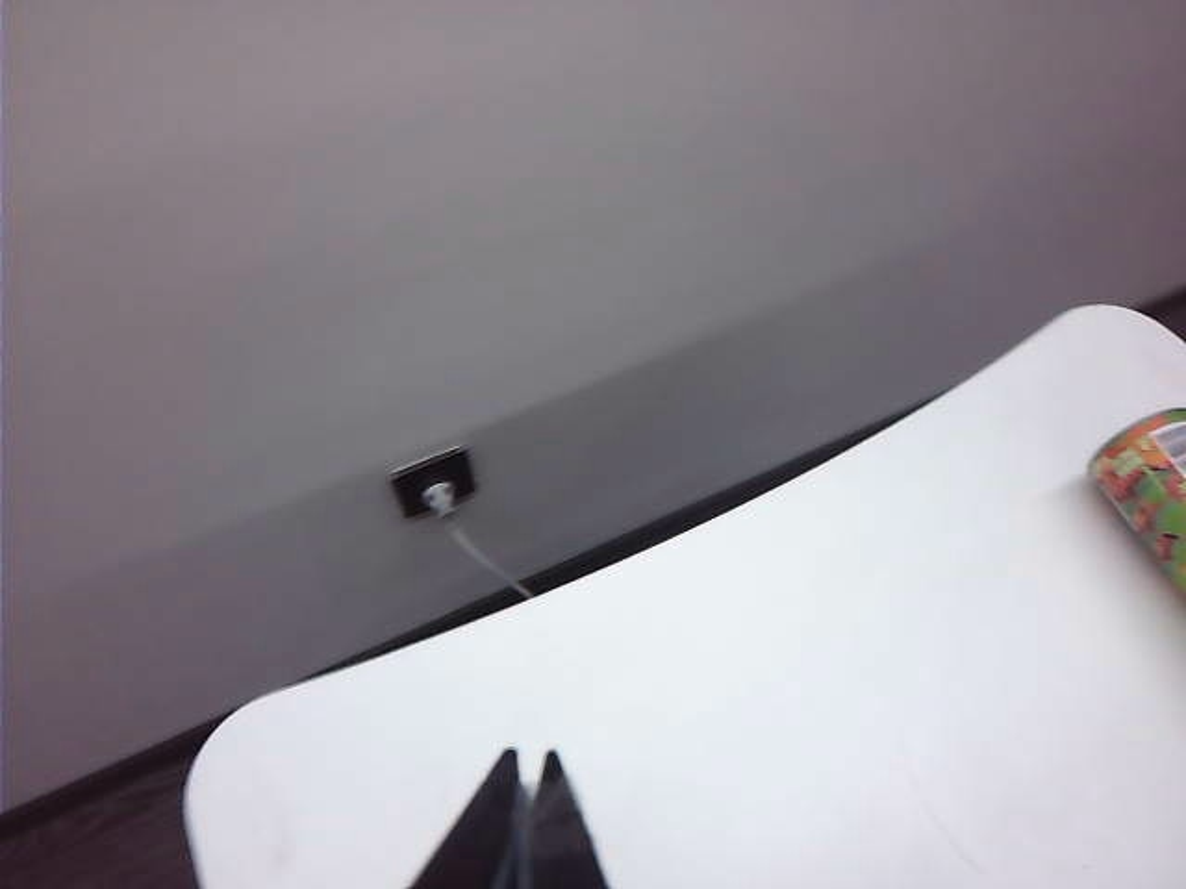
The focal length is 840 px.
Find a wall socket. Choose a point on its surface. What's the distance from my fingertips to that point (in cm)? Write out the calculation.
Where the fingertips would meet: at (526, 783), depth ≈ 9.5 cm
Wall socket: at (451, 463), depth ≈ 92.8 cm
Ahead = object depth − fingertip depth = 92.8 − 9.5 = 83.3 cm
Right of the fingertips ≈ -16.5 cm
Down from the fingertips ≈ -1.9 cm
Straight-line distance = √(ahead² + right² + down²) = √(83.3² + (-16.5)² + (-1.9)²) = 84.9 cm
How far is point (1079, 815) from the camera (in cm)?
43.0
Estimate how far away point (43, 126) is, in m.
0.51
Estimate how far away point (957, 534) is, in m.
0.53
